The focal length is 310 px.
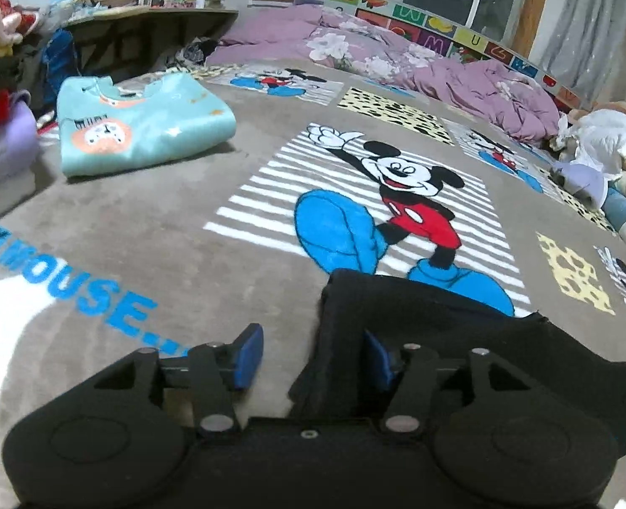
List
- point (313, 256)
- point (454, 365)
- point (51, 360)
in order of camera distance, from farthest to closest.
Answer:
point (313, 256), point (51, 360), point (454, 365)

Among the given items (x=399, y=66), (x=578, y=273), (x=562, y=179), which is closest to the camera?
(x=578, y=273)

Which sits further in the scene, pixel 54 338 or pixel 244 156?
pixel 244 156

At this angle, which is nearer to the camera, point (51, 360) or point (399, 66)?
point (51, 360)

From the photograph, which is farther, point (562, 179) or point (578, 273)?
point (562, 179)

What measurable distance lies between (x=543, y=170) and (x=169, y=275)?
1028 millimetres

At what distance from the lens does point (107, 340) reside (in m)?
0.140

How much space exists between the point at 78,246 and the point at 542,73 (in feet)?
6.441

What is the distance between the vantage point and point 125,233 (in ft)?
0.668

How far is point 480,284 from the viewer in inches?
9.92

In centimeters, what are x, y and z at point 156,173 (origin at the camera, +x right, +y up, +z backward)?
(-15.2, 8.0, -27.1)

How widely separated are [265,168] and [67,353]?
25.7cm

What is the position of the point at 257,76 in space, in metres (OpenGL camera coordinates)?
(-0.140, 0.455, -0.700)

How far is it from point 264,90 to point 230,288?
1.831 ft

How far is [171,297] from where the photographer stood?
0.174 m

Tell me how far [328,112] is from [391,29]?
1.182 meters

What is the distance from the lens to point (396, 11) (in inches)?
46.70

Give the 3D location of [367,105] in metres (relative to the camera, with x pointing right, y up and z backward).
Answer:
(0.131, 0.357, -0.681)

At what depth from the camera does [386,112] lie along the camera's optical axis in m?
0.662

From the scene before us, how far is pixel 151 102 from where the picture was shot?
0.986ft

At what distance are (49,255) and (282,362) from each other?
0.601ft

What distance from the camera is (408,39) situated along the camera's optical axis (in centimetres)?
127.4

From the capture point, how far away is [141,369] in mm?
78
